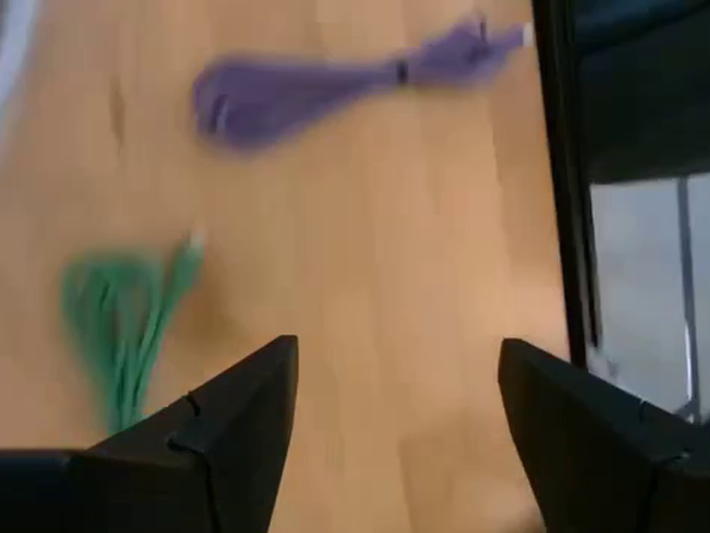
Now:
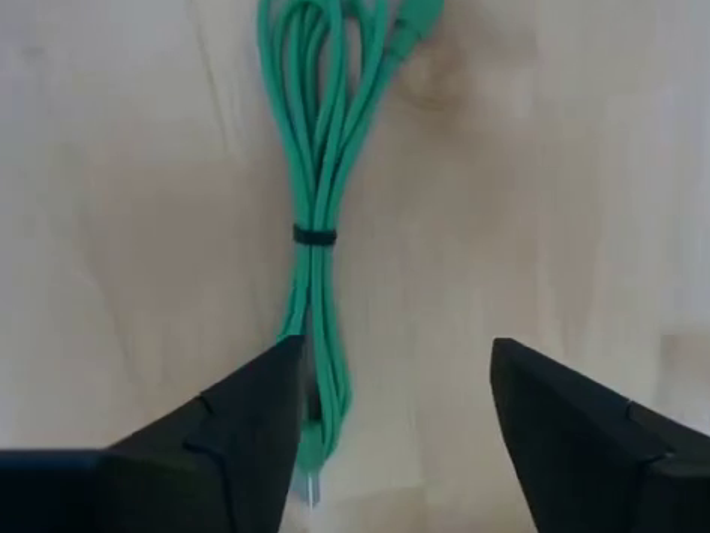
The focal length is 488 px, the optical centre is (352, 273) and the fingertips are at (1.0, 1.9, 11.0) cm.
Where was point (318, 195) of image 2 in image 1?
[124, 403]
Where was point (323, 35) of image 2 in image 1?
[114, 301]
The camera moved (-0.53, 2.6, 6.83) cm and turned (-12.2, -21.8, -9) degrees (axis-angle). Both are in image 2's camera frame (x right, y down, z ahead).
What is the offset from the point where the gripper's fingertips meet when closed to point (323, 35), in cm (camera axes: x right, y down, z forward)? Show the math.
Same point in image 1: (114, 301)
Lens distortion: small
Corrected for the turn = (114, 301) rotated by (12.2, 21.8, 9) degrees = (321, 177)
Disparity in y = 177 − 35 = 142 px
Pixels from centre = 177 − 273 = -96 px
Depth = (focal length × move down − pixels from centre × move ahead) / disparity = (488 × 2.6 − (-96) × 6.83) / 142 = (1268.8 − (-655.68)) / 142 = 1924.48 / 142 = 13.6 cm
Right of the camera = (x − centre x) × depth / focal length = (323 − 352) × 13.6 / 488 = -0.8 cm
Down from the camera = (y − centre y) × depth / focal length = (35 − 273) × 13.6 / 488 = -6.6 cm
From the fingertips = (right, down, depth) − fingertips = (-0.8, -6.6, 13.6) − (1.0, 1.9, 11.0) = (-1.8, -8.5, 2.6) cm
Is that point where the fingertips would close? no
